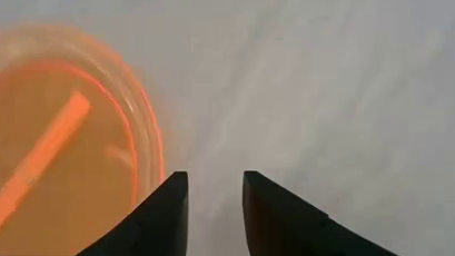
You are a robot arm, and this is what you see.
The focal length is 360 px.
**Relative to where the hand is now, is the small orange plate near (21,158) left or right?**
left

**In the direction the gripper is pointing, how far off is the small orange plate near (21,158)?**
0.086 m

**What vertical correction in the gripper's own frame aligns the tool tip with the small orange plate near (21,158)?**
0.033 m down

